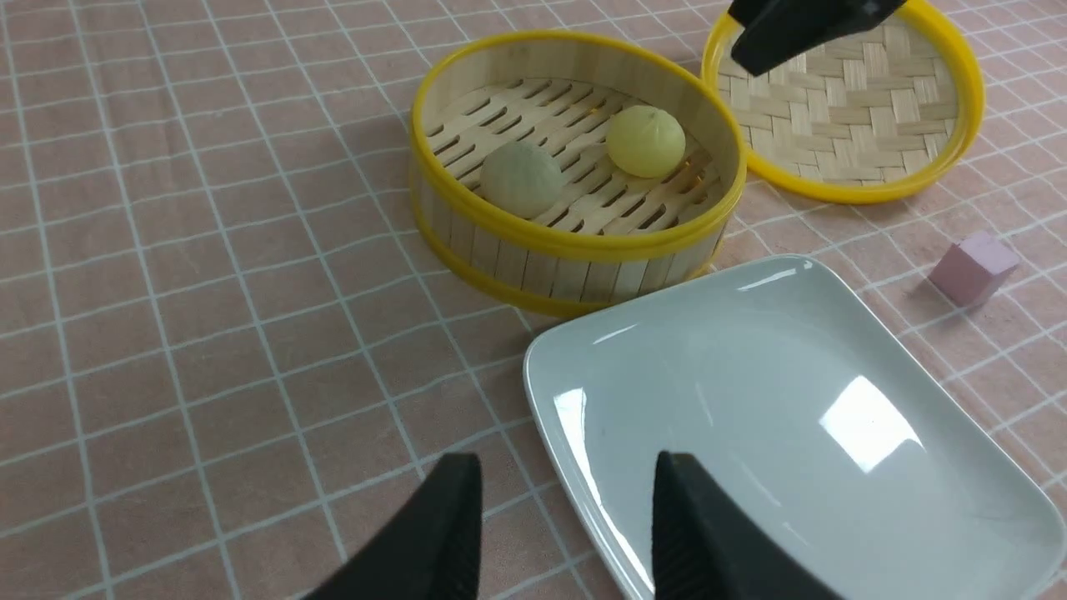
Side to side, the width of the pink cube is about 4.7cm.
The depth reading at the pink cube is 49.6cm.
